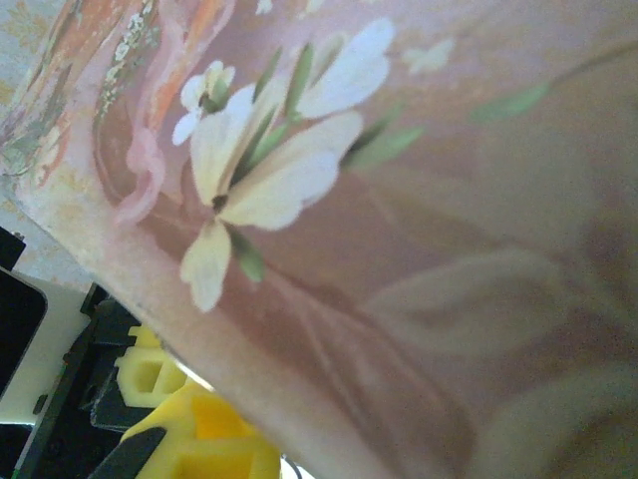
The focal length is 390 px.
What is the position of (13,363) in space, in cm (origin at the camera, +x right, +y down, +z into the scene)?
(-10.1, 4.1, 12.6)

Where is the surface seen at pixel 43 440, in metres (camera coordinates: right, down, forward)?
(-0.093, 0.068, 0.129)

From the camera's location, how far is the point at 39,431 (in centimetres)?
13.0

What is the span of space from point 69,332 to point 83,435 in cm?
3.7

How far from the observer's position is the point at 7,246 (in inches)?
5.13

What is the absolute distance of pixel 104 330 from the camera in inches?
5.67

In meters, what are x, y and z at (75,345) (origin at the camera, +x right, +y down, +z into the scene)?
(-0.094, 0.042, 0.147)

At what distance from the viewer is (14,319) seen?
126 millimetres

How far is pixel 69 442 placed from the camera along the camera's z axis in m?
0.134

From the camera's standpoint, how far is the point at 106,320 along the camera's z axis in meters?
0.146

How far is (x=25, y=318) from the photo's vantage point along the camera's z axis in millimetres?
128

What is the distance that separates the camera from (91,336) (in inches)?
5.67

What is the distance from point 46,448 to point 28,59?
55.0 centimetres

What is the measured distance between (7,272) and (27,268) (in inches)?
20.62

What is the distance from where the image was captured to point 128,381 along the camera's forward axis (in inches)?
5.03
